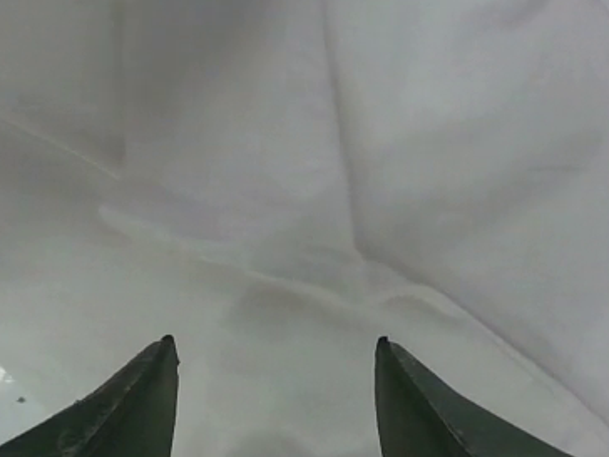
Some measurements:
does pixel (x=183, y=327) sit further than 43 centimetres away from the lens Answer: Nope
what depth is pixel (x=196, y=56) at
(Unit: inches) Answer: 8.2 inches
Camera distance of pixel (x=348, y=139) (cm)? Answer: 20.9 centimetres
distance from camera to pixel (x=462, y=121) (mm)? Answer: 211 millimetres
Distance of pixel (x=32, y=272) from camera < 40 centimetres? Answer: Yep
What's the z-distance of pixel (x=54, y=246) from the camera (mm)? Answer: 206 millimetres
